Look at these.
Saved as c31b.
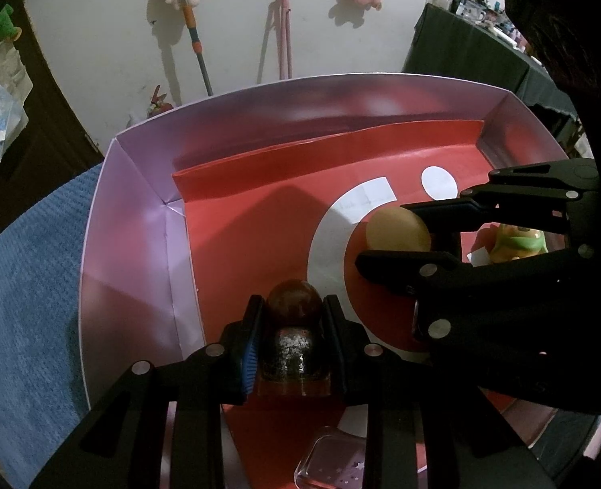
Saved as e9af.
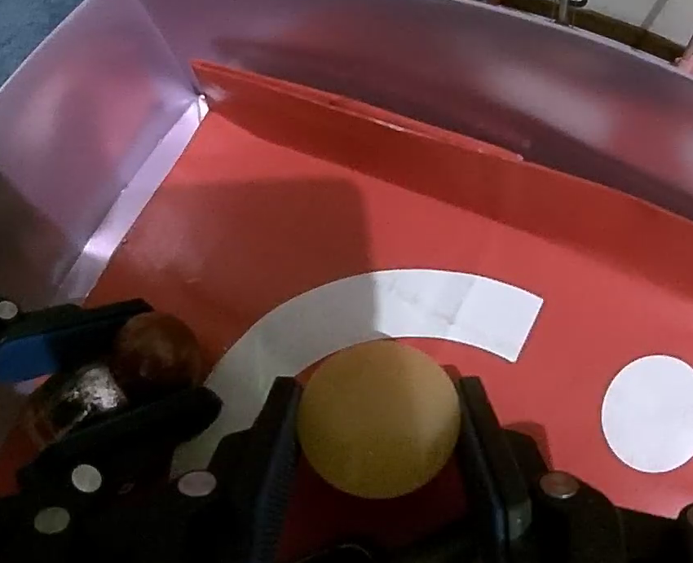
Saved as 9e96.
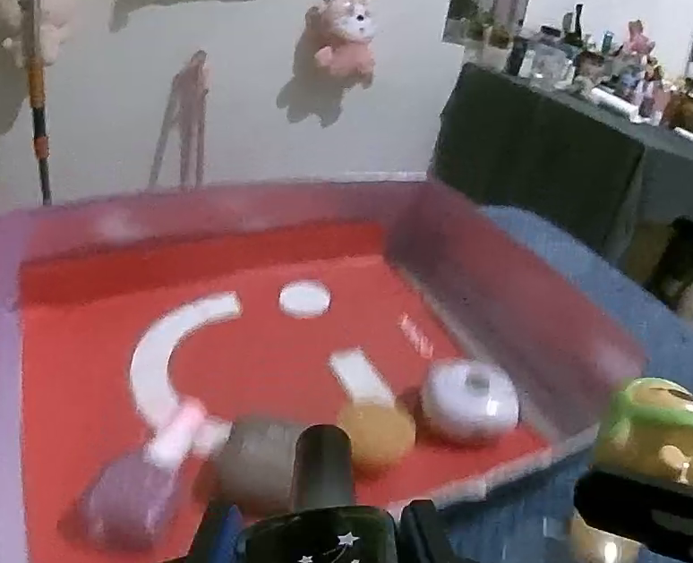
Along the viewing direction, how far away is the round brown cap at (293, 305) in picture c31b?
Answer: The depth is 105 millimeters.
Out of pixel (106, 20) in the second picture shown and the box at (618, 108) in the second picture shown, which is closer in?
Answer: the box at (618, 108) in the second picture shown
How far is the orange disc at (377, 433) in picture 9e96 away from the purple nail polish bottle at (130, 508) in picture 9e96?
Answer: 115 millimeters or so.
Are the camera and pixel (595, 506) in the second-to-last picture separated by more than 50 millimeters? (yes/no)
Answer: Yes
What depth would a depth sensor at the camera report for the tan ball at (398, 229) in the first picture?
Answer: The depth is 124 millimeters.
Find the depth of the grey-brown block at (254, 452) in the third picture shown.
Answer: About 217 millimeters from the camera.
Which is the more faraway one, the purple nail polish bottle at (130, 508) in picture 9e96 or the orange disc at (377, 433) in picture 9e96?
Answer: I think the orange disc.
